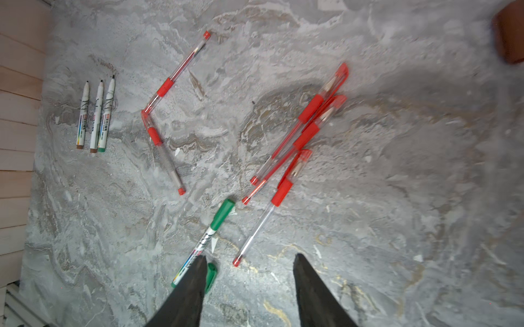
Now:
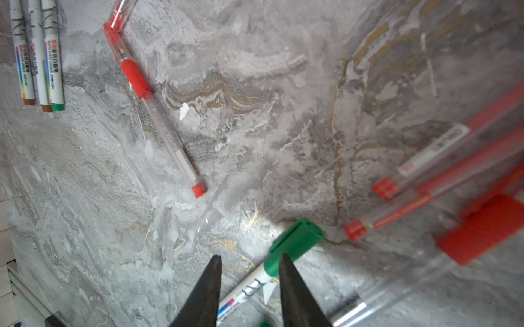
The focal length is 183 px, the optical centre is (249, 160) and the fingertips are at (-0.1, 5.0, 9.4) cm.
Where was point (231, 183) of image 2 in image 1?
[198, 186]
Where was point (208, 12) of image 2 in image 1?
[191, 109]
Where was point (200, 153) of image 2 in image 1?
[183, 172]
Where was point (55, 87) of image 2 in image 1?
[103, 139]
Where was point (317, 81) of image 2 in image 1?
[231, 139]
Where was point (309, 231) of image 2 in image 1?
[228, 203]
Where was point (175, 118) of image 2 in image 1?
[172, 155]
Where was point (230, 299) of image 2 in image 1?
[193, 250]
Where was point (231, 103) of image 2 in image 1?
[199, 148]
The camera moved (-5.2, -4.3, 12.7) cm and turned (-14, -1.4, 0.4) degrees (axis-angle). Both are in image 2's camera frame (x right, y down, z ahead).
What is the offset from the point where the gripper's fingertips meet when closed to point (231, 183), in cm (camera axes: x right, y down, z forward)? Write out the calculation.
In image 1: (198, 186)
Lens distortion: small
Without the rotation = (198, 186) rotated by (14, 1.4, -0.4) degrees = (203, 141)
Shift in y = 141 - 183 = -42 px
Pixels from centre = 141 - 160 = -19 px
Depth = (focal length * move down - pixels from centre * move ahead) / shift = (183 * (-4.3) - (-19) * 12.7) / (-42) = (-786.9 - (-241.3)) / (-42) = -545.6 / (-42) = 13.0 cm
Right of the camera = (x - centre x) * depth / focal length = (231 - 249) * 13.0 / 183 = -1.3 cm
Down from the camera = (y - centre y) * depth / focal length = (183 - 160) * 13.0 / 183 = 1.6 cm
From the fingertips = (right, down, depth) - fingertips = (-1.3, 1.6, 13.0) - (-0.1, 5.0, 9.4) = (-1.2, -3.4, 3.6) cm
If I closed now, would that point be between the fingertips? no
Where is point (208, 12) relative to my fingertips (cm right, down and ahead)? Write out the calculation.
In image 1: (191, 109)
Lens distortion: small
Without the rotation = (191, 109) rotated by (14, 1.4, -0.4) degrees = (189, 57)
Shift in y = 57 - 12 = 45 px
Pixels from centre = 57 - 160 = -103 px
Depth = (focal length * move down - pixels from centre * move ahead) / shift = (183 * (-4.3) - (-103) * 12.7) / 45 = (-786.9 - (-1308.1)) / 45 = 521.2 / 45 = 11.6 cm
Right of the camera ≈ -2.6 cm
Down from the camera ≈ -8.8 cm
From the fingertips = (right, down, depth) - fingertips = (-2.6, -8.8, 11.6) - (-0.1, 5.0, 9.4) = (-2.5, -13.8, 2.2) cm
If I closed now, would that point be between the fingertips? no
